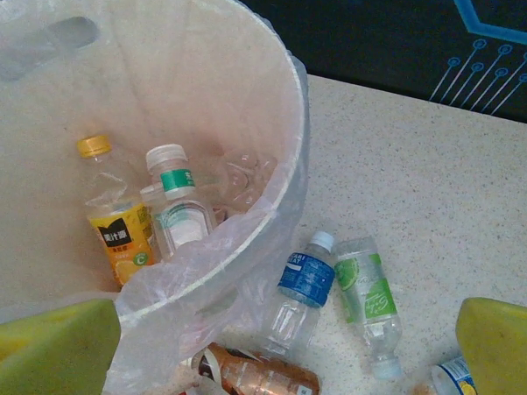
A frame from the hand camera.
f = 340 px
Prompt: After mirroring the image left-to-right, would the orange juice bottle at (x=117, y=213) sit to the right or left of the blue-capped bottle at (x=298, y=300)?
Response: right

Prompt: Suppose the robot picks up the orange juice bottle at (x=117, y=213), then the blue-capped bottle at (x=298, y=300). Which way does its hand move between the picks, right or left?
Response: right

